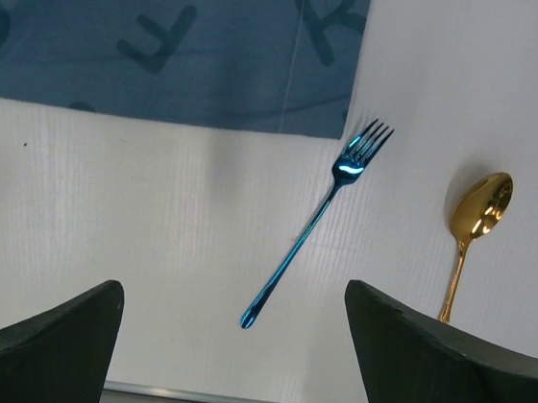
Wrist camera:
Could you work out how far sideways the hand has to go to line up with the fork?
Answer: 10.1cm to the right
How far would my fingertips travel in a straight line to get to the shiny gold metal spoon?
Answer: 24.5cm
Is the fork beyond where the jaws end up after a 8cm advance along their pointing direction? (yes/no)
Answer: yes
